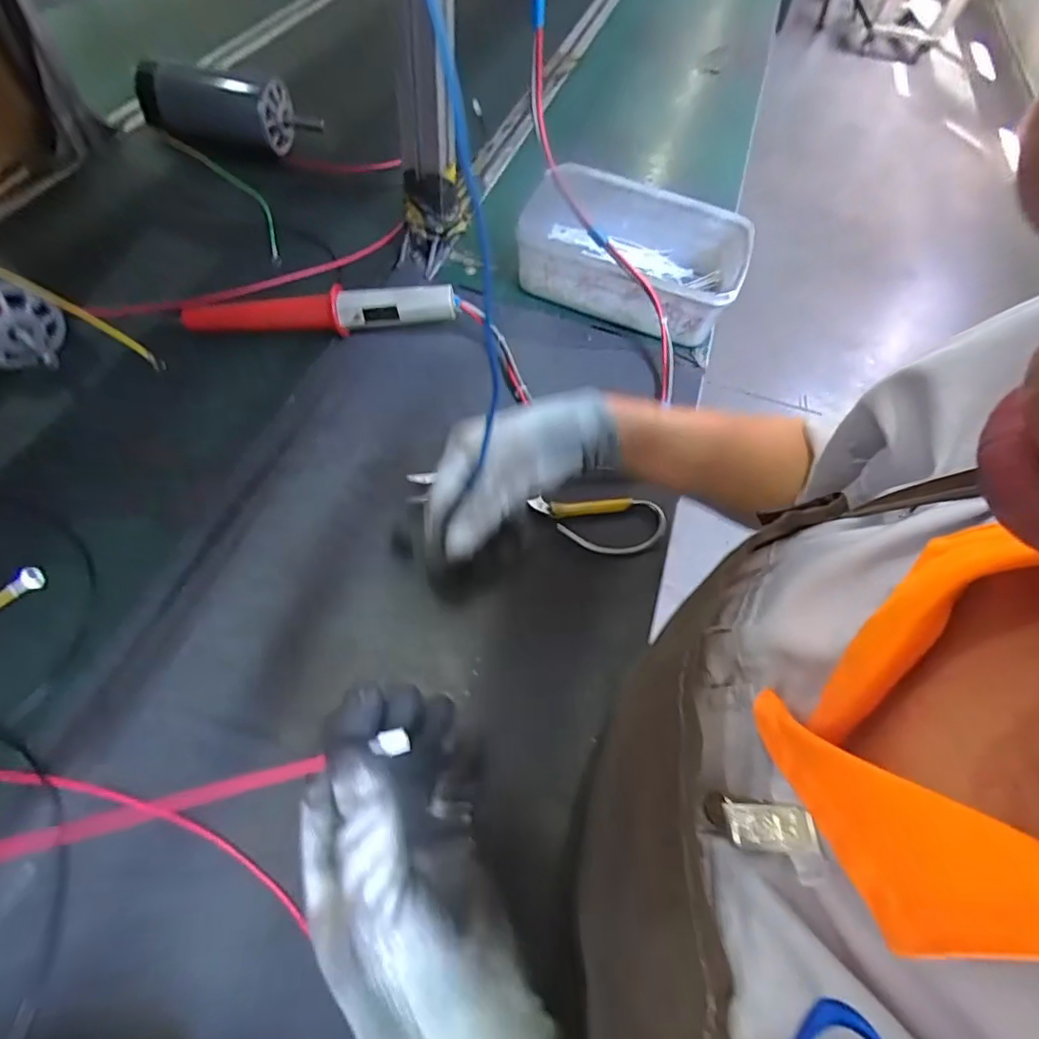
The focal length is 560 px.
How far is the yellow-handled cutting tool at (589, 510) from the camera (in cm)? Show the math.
Opposite edges: (531, 509), (663, 510)
Physical span across the view ≈ 10.6 cm
Span in the image = sqrt((663 - 531)^2 + (510 - 509)^2) = 132 px
Distance from the camera = focal length * physical span / span in the image = 560 * 10.6 / 132 = 45.0 cm
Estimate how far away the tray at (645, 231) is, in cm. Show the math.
Opposite edges: (518, 217), (739, 290)
Physical span across the view ≈ 23.8 cm
Span in the image = sqrt((739 - 518)^2 + (290 - 217)^2) = 233 px
Distance from the camera = focal length * physical span / span in the image = 560 * 23.8 / 233 = 57.2 cm
